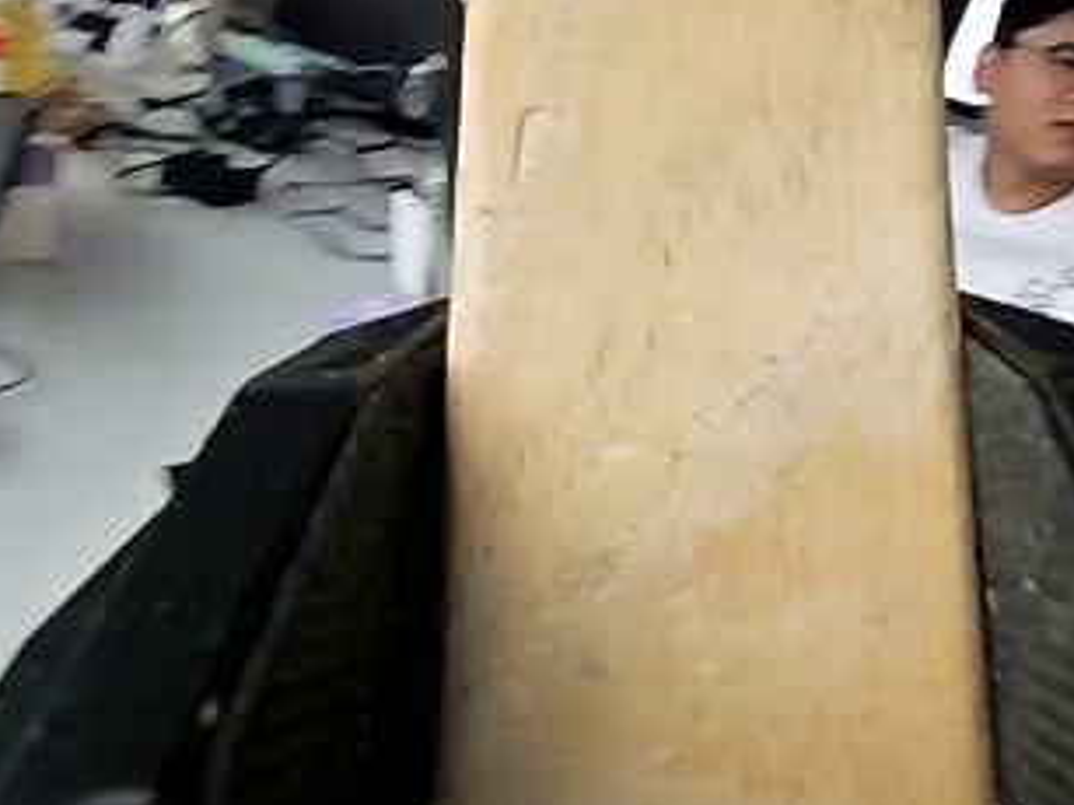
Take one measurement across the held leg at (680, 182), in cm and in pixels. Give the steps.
True span ≈ 3.9 cm
Edge pixels: (460, 182), (942, 182)
Span in the image = 942 - 460 = 482 px
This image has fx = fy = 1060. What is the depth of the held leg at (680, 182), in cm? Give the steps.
Distance = focal length × true span / span in the image = 1060 × 3.9 / 482 = 8.6 cm
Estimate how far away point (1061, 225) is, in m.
1.07
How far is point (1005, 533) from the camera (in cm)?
7.5
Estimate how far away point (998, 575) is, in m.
0.08
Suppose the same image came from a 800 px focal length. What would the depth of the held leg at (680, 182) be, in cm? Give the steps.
Distance = focal length × true span / span in the image = 800 × 3.9 / 482 = 6.5 cm
